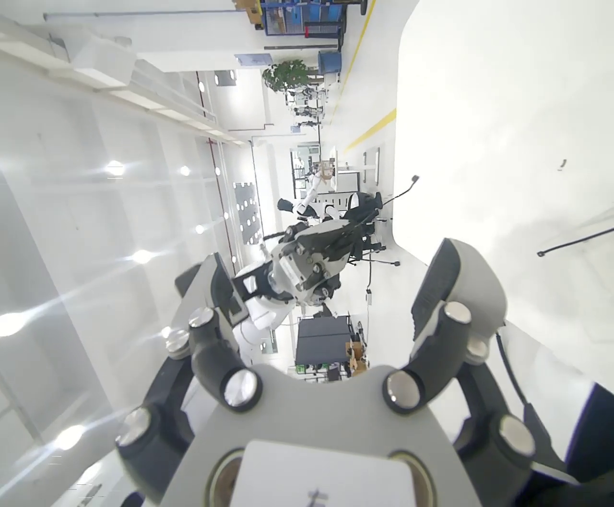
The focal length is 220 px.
**Is the surface at (533, 126) or is the surface at (147, 31) the farther one from the camera?**
surface at (147, 31)

**Is the surface at (519, 411) or is the surface at (270, 41) the farther one from the camera?**
surface at (270, 41)

**Is the surface at (429, 436) or is the surface at (510, 305) the farther one from the camera?**
surface at (510, 305)

**From this vantage point, how far off is the surface at (343, 115), in inches? Round it. Number only.**
188

**How far is it from the surface at (343, 115) over to the surface at (519, 411), in inches? Round it. Number only.**
205

**Compute the norm of the vector from the surface at (270, 41) to the surface at (147, 31). Answer in inches. Round it. Number only.**
84

**Please compute the straight-line distance between the surface at (533, 126) and the surface at (429, 436). Answer in inches. Round it. Number only.**
14

